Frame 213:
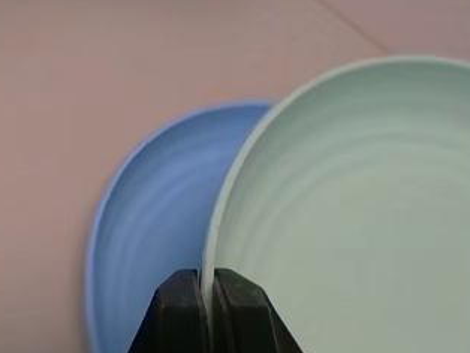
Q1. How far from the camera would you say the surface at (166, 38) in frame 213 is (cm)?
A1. I'd estimate 30.1 cm.

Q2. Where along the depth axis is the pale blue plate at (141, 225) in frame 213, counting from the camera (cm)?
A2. It's about 20.7 cm away.

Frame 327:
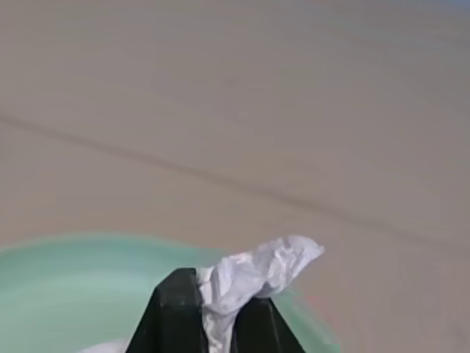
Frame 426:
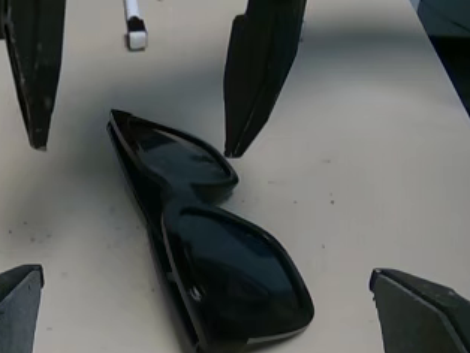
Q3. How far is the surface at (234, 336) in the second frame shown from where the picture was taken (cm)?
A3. It's 9.7 cm away.

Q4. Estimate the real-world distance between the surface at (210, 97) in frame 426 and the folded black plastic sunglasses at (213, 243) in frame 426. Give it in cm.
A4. Somewhere around 14.3 cm.

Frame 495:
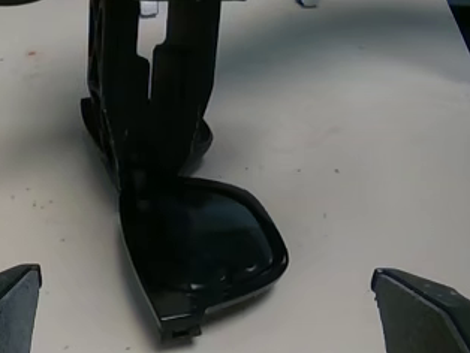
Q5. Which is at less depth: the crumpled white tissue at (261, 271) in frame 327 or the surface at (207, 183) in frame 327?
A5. It's the crumpled white tissue at (261, 271) in frame 327.

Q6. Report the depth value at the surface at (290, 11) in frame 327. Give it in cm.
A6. Looks like 73.0 cm.

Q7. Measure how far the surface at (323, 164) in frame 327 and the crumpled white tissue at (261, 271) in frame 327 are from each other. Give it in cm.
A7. Estimated: 33.0 cm.

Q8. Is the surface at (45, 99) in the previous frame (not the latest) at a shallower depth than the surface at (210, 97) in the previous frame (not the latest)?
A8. yes

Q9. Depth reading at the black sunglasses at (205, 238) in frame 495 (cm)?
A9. The depth is 19.5 cm.

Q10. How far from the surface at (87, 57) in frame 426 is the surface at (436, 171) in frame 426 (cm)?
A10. They're about 21.9 cm apart.

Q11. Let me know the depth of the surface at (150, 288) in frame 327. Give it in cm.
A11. 27.2 cm or so.

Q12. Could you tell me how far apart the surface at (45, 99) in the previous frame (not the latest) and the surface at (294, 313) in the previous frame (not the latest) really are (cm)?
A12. Straight line: 10.4 cm.

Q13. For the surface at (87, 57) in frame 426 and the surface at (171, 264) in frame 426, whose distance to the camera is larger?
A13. It would be the surface at (87, 57) in frame 426.

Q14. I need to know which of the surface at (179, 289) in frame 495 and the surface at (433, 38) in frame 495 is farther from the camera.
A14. Farther: the surface at (433, 38) in frame 495

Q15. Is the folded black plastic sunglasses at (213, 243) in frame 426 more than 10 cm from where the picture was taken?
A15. yes

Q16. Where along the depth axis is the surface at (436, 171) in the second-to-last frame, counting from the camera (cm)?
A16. The depth is 27.5 cm.

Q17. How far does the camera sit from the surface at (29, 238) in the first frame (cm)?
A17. 19.7 cm from the camera.

